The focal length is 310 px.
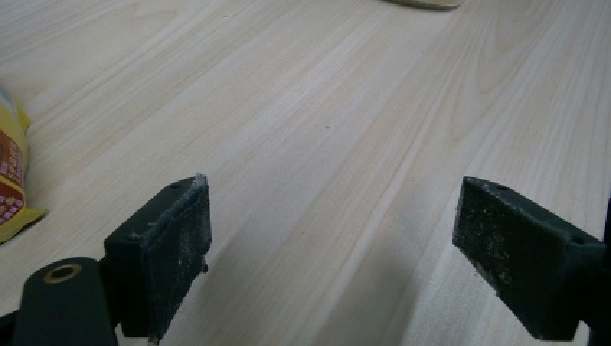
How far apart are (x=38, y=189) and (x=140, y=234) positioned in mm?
91

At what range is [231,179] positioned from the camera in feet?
0.426

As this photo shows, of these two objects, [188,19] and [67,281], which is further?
[188,19]

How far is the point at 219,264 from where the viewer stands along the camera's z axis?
4.43 inches

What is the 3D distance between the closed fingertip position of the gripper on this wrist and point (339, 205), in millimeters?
16

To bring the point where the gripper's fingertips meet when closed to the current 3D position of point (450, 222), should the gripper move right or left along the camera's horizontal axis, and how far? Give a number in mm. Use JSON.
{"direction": "right", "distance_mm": 50}

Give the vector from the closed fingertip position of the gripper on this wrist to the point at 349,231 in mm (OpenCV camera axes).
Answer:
(8, 15, 9)

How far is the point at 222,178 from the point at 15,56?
12.7cm

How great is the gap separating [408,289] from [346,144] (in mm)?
65

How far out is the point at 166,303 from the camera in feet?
0.230

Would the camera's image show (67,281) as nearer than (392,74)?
Yes

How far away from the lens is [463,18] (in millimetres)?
201

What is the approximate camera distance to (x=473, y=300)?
113mm

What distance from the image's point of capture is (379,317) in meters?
0.108

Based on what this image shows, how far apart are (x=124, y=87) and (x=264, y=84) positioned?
0.220ft

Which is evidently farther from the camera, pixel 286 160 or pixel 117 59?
pixel 117 59

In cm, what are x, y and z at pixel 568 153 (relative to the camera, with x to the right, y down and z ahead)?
(12.8, -1.0, 15.1)

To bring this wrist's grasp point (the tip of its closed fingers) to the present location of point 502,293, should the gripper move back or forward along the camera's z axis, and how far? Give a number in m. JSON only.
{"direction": "back", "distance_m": 0.040}

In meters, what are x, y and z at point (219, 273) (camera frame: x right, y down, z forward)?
(-0.030, 0.036, 0.111)

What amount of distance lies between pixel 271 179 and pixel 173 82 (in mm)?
73

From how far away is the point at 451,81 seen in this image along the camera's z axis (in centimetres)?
17.0

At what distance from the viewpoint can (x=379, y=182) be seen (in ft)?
0.443

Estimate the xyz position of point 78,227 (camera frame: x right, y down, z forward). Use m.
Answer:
(-0.084, 0.020, 0.115)

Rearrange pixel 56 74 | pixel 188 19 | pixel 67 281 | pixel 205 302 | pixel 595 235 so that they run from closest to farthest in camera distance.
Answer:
pixel 67 281
pixel 205 302
pixel 595 235
pixel 56 74
pixel 188 19

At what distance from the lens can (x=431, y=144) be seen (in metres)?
0.147

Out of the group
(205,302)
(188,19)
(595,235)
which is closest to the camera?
(205,302)

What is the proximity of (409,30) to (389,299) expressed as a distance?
157mm
